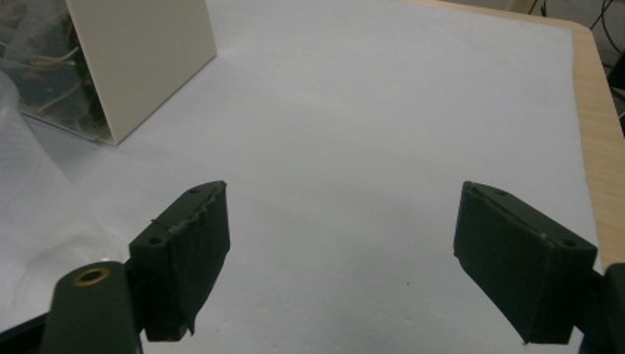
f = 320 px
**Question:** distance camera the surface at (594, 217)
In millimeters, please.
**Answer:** 180

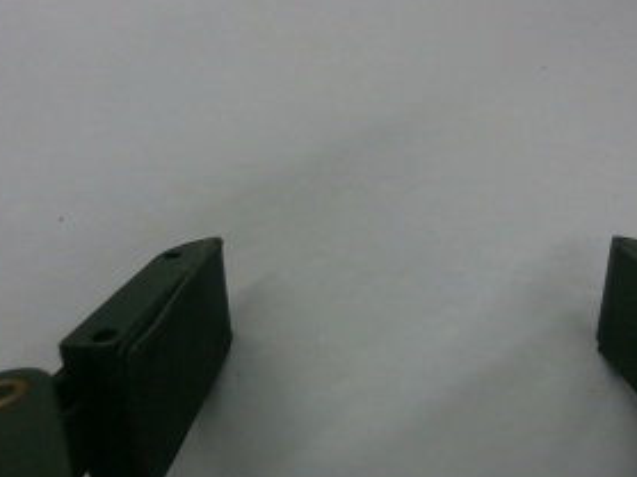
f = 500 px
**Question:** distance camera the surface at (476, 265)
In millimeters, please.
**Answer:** 110

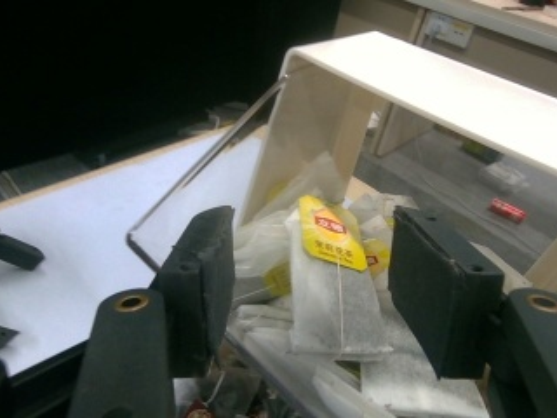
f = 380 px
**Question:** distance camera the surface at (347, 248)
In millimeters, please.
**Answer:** 144

